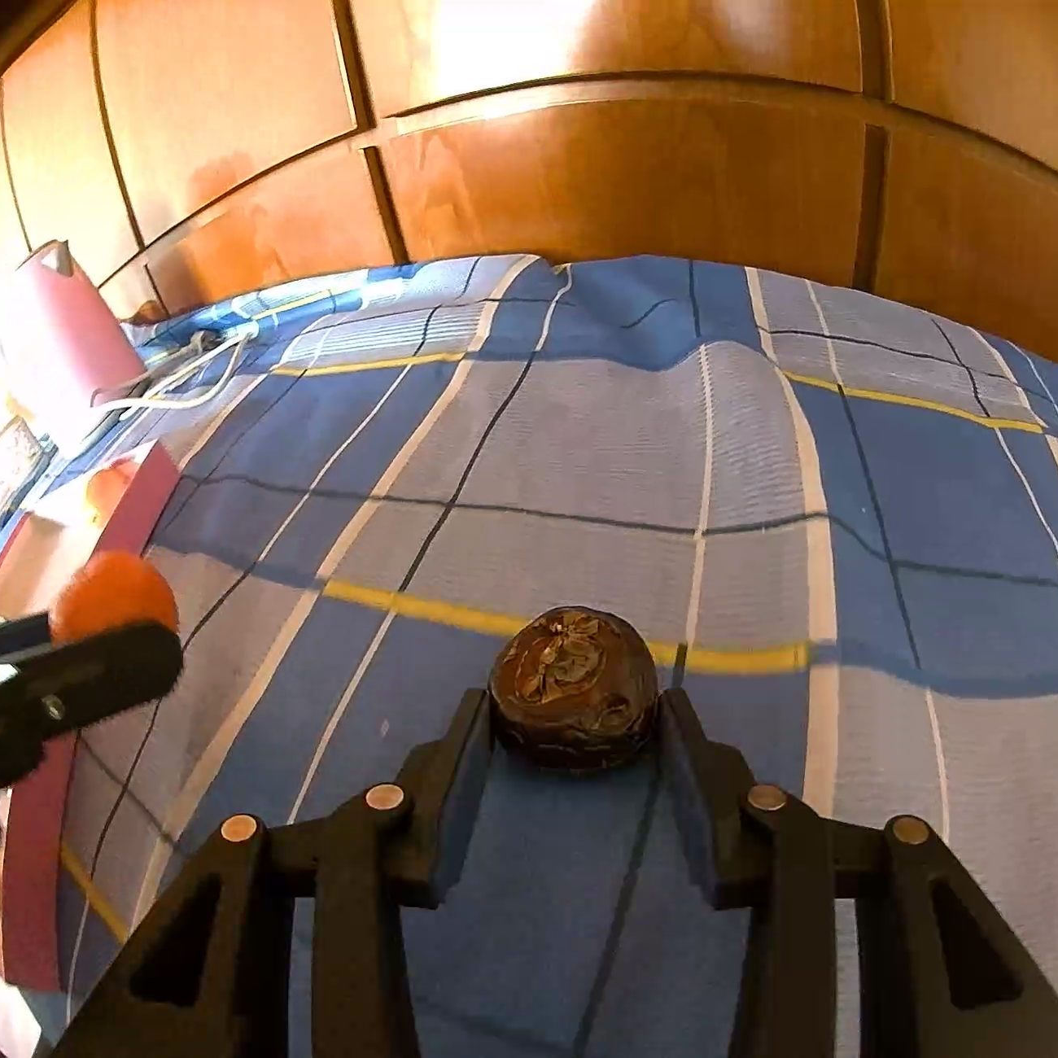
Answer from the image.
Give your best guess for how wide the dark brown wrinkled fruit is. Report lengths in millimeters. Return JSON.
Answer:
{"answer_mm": 39}
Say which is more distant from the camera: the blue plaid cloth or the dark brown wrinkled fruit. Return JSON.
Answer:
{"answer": "blue plaid cloth"}
